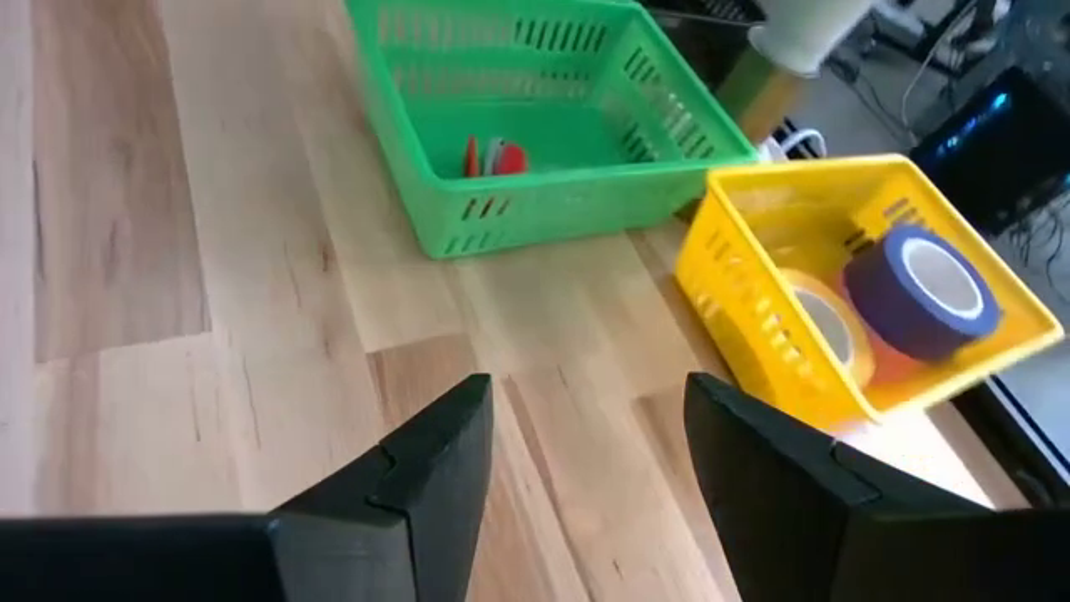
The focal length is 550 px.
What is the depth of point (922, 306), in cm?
22.6
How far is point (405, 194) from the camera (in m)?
0.207
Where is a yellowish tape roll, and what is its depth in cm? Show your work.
Location: (833, 316)
Edge pixels: (805, 273), (872, 373)
Size in the image = √((872 − 805)² + (373 − 273)²) = 120 px
Physical size ≈ 5.1 cm
Distance from the camera = focal length × physical size / size in the image = 550 × 5.1 / 120 = 23.4 cm
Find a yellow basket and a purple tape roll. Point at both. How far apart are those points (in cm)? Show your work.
Yellow basket: pixel (789, 214), depth ≈ 27.1 cm
Purple tape roll: pixel (920, 291), depth ≈ 23.0 cm
Gap in the image plane ≈ 5.5 cm
Depth gap = 27.1 − 23.0 = 4.1 cm
Straight-line distance = √(gap in the image plane² + depth gap²) = √(5.5² + 4.1²) = 6.9 cm
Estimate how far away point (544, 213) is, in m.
0.206
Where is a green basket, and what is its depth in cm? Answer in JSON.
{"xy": [559, 76], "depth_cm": 28.2}
